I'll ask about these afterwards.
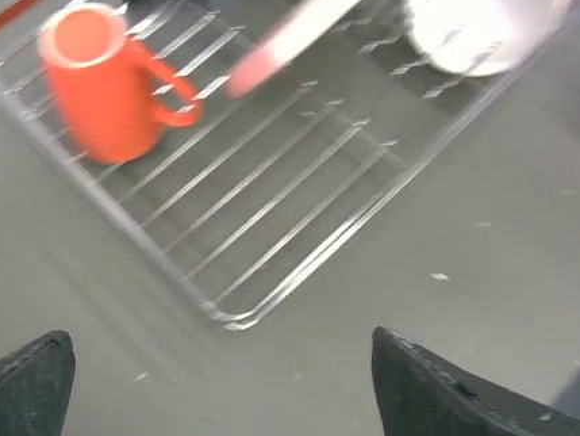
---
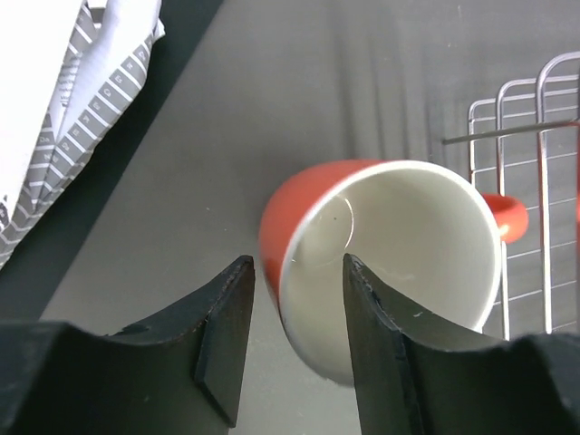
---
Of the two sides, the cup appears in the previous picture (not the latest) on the left.
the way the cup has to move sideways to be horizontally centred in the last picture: left.
